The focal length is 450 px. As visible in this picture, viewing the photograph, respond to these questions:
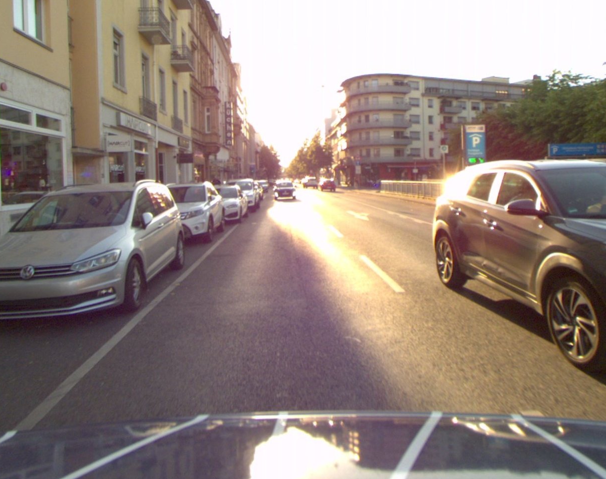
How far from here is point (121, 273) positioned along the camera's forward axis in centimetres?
521

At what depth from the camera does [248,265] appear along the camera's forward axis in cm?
922

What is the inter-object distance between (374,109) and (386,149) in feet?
22.4

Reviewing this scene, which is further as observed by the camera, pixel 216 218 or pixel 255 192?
pixel 255 192

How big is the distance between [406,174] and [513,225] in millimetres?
73974

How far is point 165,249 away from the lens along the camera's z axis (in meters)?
7.20

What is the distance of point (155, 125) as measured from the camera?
71.2 feet

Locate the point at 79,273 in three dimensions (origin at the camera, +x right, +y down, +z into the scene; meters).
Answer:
(-2.41, 0.36, 4.84)

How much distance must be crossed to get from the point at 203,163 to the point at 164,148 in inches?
470

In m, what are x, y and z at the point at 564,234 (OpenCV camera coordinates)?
(2.35, -0.06, 4.24)

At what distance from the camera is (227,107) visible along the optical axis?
4719cm

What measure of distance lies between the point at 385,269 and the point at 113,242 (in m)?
4.78

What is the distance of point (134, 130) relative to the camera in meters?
18.3

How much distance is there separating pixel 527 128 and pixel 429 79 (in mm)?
42844

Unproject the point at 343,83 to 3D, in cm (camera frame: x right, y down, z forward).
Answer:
(686, -2717, 7704)

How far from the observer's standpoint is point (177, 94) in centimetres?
2680

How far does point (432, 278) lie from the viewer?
6.81 meters

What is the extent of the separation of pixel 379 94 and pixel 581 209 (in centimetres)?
7123

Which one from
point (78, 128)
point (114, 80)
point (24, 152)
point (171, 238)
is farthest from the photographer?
point (114, 80)

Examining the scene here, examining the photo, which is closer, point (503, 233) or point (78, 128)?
point (503, 233)

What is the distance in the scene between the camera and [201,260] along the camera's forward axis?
10.0 metres

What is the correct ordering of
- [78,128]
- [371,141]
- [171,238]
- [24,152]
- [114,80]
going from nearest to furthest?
[171,238], [24,152], [78,128], [114,80], [371,141]

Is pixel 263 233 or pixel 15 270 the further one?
pixel 263 233
